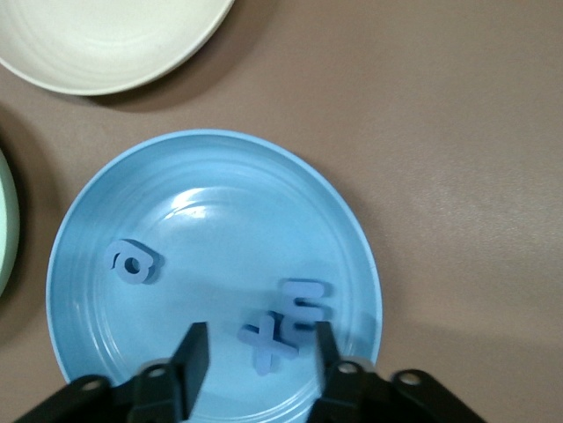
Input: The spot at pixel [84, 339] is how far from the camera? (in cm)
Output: 21.6cm from the camera.
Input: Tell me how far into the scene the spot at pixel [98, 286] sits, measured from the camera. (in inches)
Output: Maybe 8.7in.
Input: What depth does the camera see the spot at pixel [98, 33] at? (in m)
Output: Close to 0.224m.
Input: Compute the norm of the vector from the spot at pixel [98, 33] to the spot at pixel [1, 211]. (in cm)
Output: roughly 13.1cm
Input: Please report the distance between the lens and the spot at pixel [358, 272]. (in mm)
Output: It's roughly 188mm from the lens.
